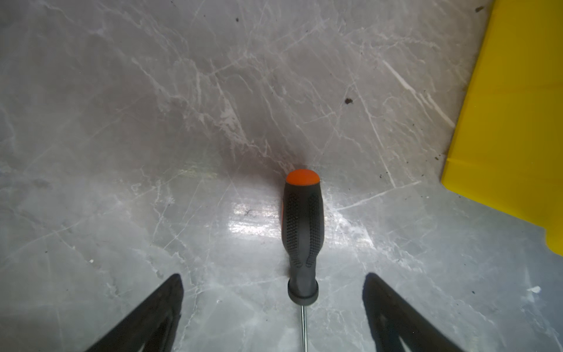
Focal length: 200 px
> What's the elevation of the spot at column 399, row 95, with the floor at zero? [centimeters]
0.0 centimeters
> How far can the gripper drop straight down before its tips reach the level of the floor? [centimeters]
6.4 centimeters
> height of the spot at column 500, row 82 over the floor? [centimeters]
2.4 centimeters
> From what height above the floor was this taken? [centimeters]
14.3 centimeters
